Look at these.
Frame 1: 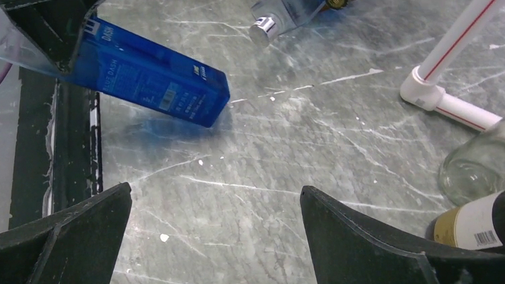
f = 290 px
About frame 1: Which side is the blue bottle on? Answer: left
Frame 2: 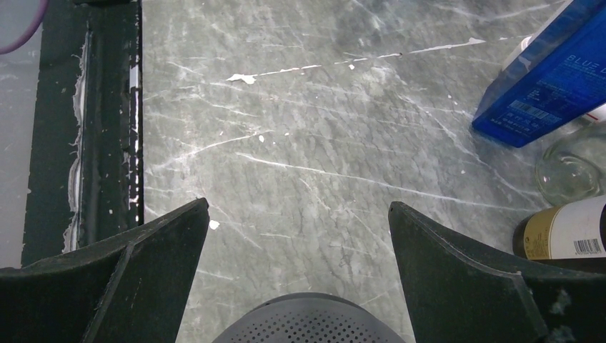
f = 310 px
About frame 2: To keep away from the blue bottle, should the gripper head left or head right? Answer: left
